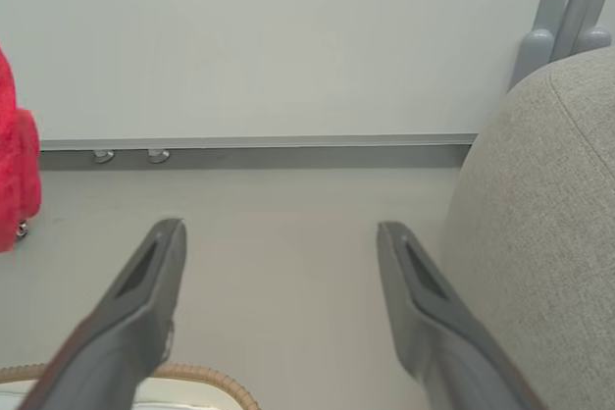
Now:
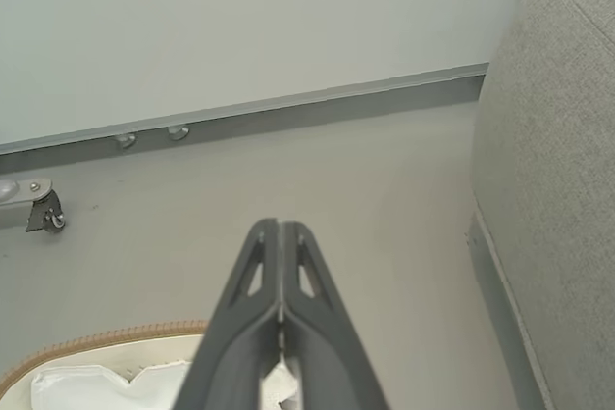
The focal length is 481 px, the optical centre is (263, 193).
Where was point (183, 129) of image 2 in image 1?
[164, 153]
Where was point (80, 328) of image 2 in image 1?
[27, 346]
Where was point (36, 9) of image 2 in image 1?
[33, 15]
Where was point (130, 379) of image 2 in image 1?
out of view
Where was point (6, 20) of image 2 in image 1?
[0, 20]
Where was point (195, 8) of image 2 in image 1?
[194, 39]
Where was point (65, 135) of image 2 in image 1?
[41, 143]
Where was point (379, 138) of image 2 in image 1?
[356, 192]
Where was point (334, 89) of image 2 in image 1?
[319, 138]
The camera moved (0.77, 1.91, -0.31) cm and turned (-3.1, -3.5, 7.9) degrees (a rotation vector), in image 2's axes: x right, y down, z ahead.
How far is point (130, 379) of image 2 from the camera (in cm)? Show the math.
Same point in image 1: out of view, so can't triangulate
Depth ≈ 44.4 cm
